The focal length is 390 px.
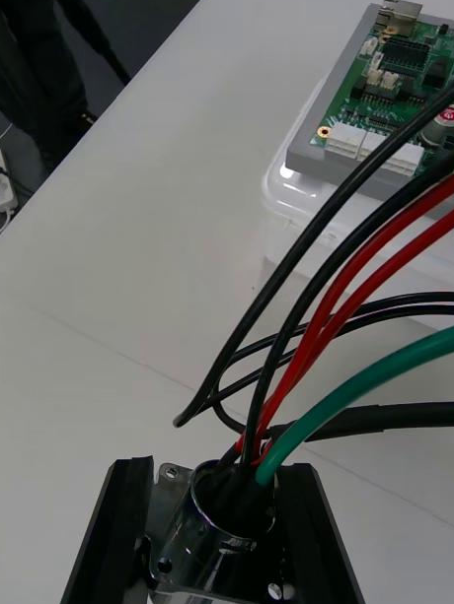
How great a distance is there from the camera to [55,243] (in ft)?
1.28

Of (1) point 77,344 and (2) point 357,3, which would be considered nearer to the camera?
(1) point 77,344

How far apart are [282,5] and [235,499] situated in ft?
2.12

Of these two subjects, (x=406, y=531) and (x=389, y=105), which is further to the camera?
(x=406, y=531)

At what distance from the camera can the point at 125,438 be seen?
0.999ft

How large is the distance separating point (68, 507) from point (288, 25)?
610 millimetres

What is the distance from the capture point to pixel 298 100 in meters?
0.45

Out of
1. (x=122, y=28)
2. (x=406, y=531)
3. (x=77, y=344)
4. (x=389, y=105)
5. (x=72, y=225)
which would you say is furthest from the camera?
(x=122, y=28)

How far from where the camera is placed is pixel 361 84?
0.24 metres

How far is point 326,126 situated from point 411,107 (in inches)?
2.09

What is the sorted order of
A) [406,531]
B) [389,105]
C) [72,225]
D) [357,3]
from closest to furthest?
[389,105], [406,531], [72,225], [357,3]

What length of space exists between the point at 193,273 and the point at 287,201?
133 millimetres

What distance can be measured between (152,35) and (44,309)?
1.69 metres

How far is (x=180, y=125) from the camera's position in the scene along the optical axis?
449mm

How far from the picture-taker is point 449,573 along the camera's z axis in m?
0.26

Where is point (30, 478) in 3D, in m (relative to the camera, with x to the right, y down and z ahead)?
(-0.152, 0.137, 0.296)

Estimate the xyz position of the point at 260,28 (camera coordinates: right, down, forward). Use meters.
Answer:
(0.045, -0.372, 0.517)

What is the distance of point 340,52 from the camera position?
479mm

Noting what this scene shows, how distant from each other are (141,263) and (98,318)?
0.218 ft

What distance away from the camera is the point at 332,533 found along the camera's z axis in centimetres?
7.8

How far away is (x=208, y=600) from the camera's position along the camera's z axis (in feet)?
0.28

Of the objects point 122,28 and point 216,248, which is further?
point 122,28

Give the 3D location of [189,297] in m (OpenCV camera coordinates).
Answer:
(-0.034, -0.005, 0.355)
